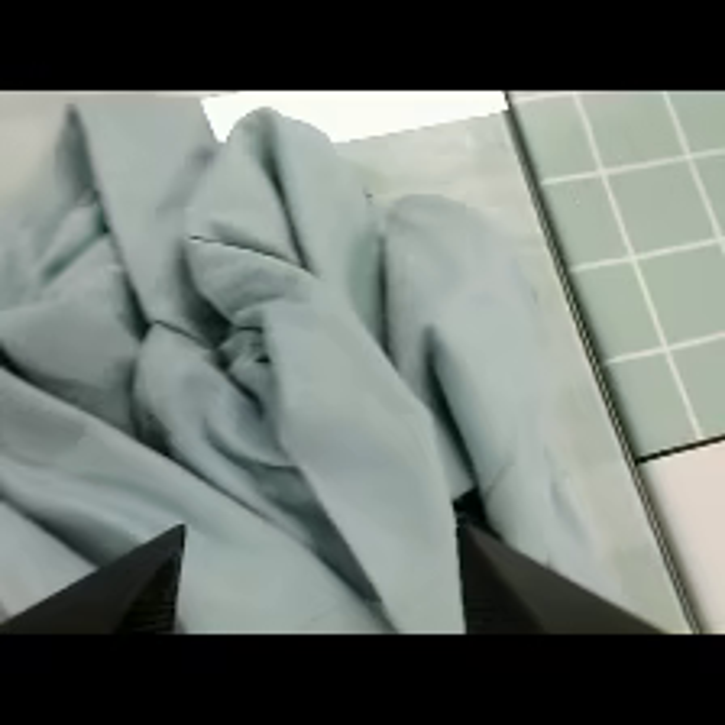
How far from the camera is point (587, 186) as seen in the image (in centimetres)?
39.3

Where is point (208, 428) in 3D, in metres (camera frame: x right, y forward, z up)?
(-0.046, 0.324, -0.011)

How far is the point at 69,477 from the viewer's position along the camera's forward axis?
0.32 meters

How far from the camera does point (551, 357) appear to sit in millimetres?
366

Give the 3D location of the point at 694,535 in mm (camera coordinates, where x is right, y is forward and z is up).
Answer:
(178, 349, -62)

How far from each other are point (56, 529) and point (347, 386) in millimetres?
139

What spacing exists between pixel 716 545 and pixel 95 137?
35.7cm

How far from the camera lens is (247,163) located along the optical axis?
1.178 ft

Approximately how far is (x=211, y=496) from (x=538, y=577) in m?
0.18

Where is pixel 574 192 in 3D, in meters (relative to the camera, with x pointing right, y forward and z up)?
(0.137, 0.391, 0.111)

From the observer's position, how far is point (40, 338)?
33.6 cm

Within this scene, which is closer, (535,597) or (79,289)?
(535,597)

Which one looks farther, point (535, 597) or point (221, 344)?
point (221, 344)

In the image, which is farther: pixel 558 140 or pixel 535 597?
pixel 558 140

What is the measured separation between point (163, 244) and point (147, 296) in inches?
1.13

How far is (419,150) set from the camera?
1.272ft

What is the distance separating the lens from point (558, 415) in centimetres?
35.8

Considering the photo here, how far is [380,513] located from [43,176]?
231 millimetres

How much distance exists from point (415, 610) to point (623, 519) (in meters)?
0.11

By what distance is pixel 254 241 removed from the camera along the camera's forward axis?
0.34 m

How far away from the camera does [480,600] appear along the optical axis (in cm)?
17.6
